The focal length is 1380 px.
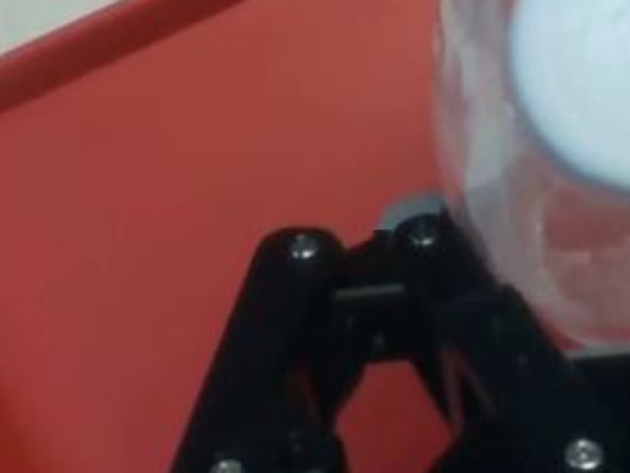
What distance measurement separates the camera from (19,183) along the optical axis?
39.4 cm

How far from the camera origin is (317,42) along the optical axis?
38.3cm

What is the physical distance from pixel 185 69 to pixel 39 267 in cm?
6.8

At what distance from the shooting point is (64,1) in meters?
0.40

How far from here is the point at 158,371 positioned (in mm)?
387

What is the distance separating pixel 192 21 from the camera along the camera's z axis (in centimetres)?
38.6

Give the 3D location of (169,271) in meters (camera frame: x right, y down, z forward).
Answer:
(-0.040, 0.010, 0.388)

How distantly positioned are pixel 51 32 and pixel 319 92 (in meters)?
0.07

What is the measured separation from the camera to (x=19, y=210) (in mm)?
394

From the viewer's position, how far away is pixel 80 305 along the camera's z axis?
391 mm

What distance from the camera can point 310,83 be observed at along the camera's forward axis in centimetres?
38.3

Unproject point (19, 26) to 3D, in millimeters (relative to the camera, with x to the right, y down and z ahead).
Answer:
(-80, -57, 397)

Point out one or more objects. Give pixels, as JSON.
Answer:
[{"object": "bottle", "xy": [628, 221]}]
